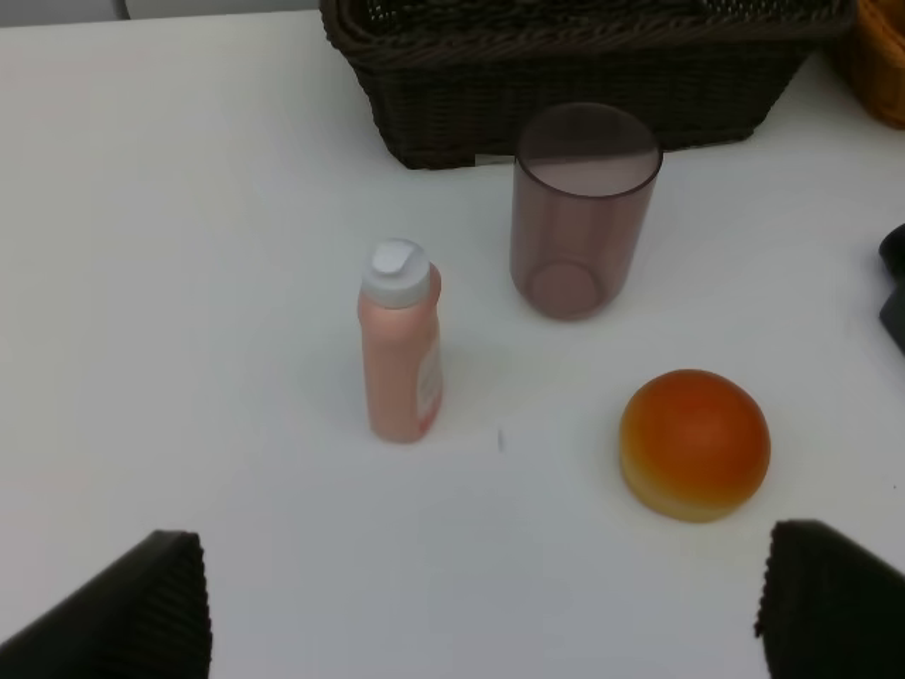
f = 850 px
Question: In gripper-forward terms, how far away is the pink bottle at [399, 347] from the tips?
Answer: 8.7 in.

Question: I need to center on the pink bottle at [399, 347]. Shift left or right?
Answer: Left.

